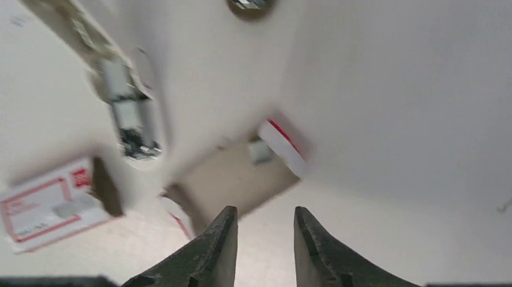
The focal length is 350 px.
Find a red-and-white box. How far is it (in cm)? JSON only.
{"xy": [66, 201], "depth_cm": 19.4}
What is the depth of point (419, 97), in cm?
18.7
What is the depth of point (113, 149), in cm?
20.4
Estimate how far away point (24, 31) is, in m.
0.195
